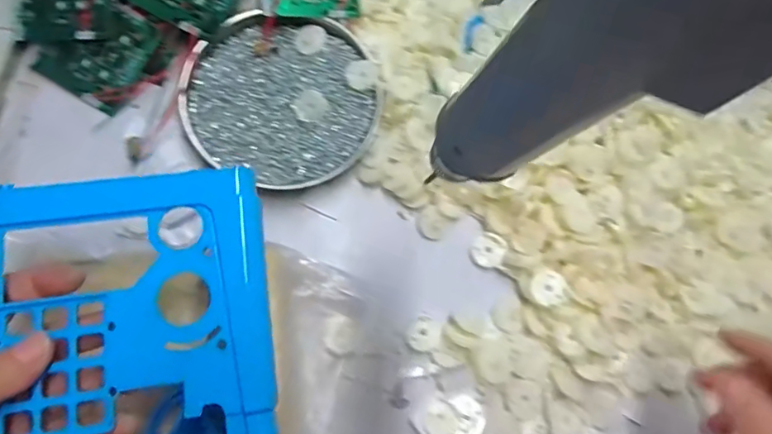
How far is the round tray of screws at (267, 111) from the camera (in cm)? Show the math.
Edges: (177, 99), (382, 99)
Actual size ~ 14.7 cm
Size in pixels = 382 - 177 = 205 px
Focal length ~ 550 px
Depth = focal length * actual size / size in pixels = 550 * 14.7 / 205 = 39.4 cm
